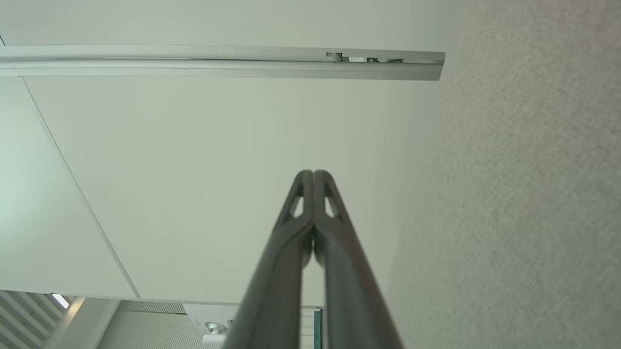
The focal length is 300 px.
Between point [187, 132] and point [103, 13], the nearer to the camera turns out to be point [103, 13].
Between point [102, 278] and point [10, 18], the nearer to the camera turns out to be point [10, 18].
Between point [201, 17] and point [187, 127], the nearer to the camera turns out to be point [201, 17].
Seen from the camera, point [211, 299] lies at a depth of 121 cm.
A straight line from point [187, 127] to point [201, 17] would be 28 cm long.
